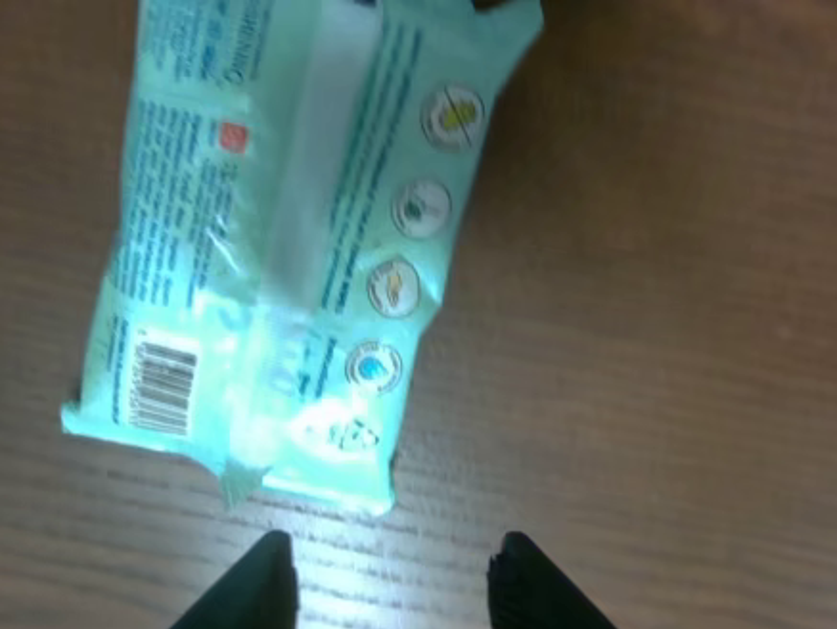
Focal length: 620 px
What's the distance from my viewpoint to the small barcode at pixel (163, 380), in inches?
5.6
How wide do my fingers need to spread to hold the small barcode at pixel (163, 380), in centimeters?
1.3
